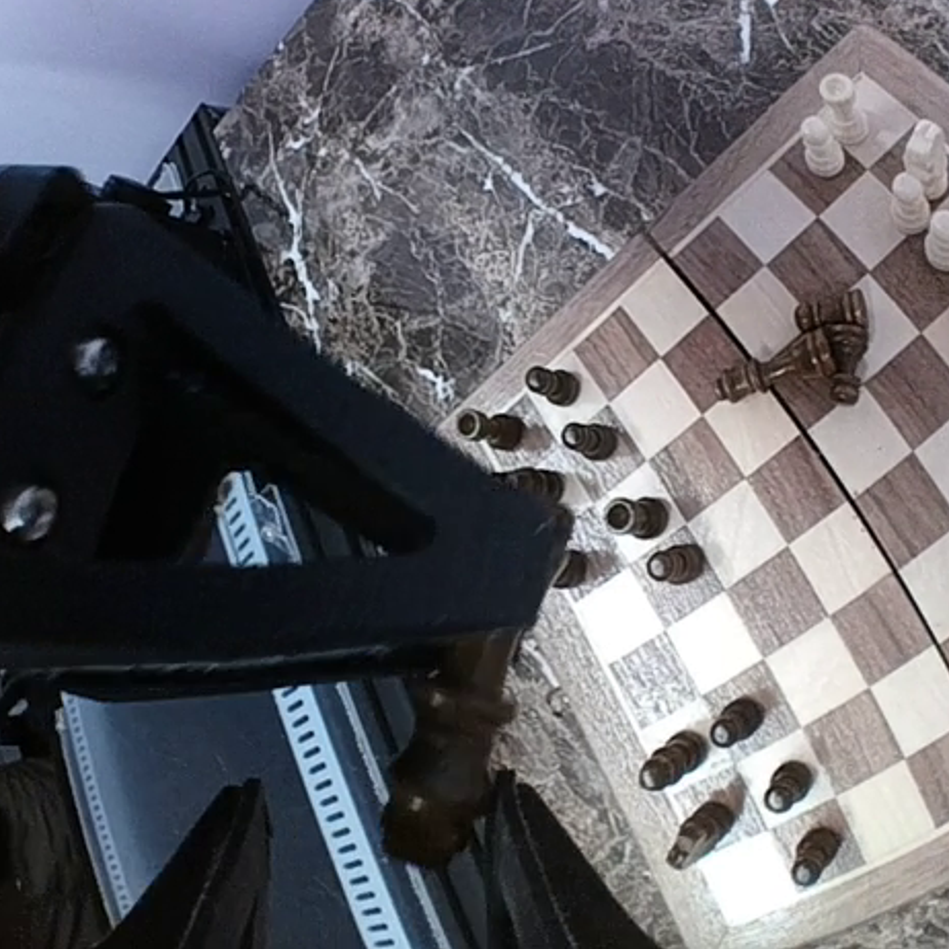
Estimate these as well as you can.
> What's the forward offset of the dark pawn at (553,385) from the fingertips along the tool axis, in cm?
21.0cm
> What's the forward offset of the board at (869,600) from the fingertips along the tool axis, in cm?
9.9cm
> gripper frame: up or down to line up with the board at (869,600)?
Down
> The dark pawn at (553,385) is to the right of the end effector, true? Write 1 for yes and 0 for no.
1
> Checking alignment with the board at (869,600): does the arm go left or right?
Right
